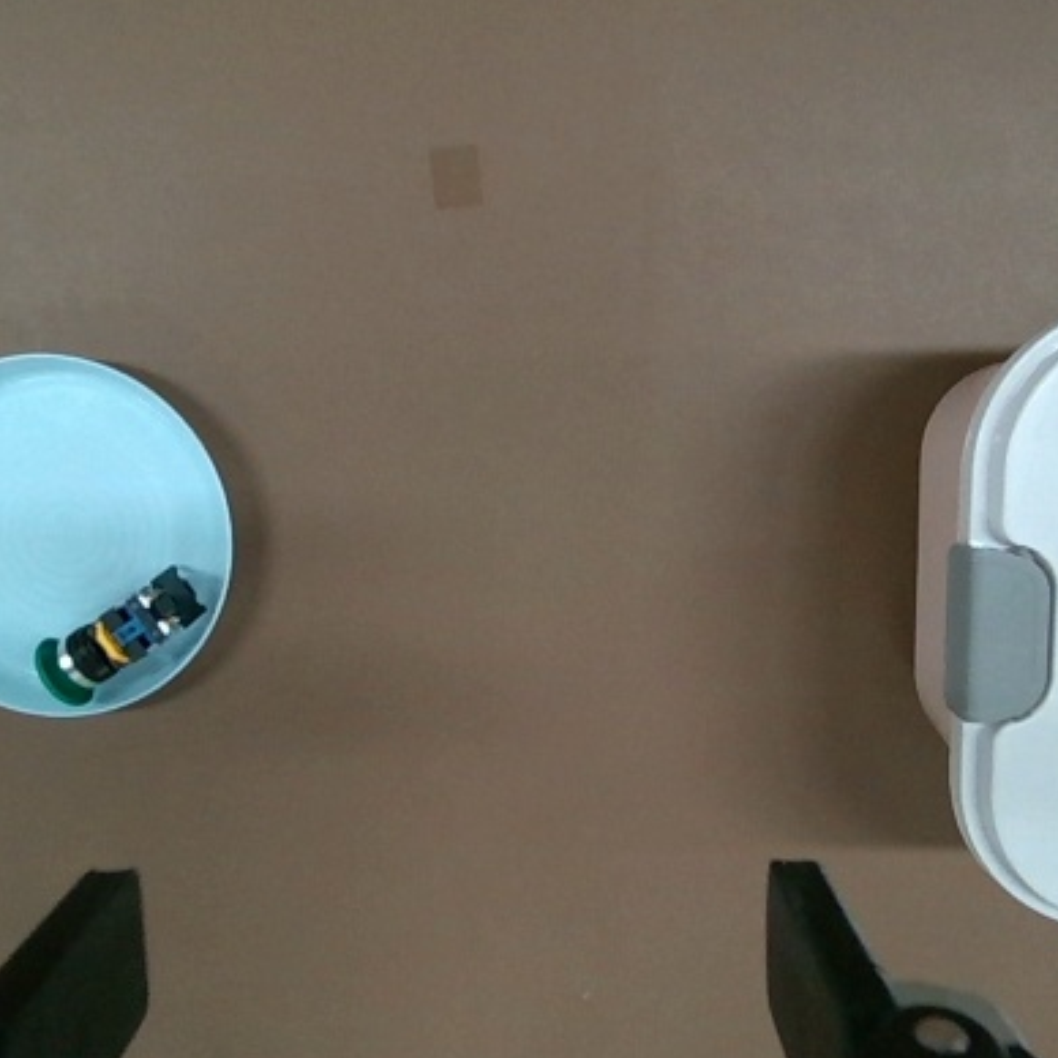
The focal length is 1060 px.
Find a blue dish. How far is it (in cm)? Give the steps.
Location: (1, 497)
Edges: (51, 355), (51, 718)
Apparent size = 718 - 355 = 363 px
Actual size ≈ 18.4 cm
Distance = focal length · actual size / apparent size = 1060 · 18.4 / 363 = 53.7 cm
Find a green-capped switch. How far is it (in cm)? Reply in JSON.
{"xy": [118, 633], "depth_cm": 51.2}
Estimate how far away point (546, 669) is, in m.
0.548
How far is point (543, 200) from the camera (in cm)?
51.9
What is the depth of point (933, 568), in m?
0.479
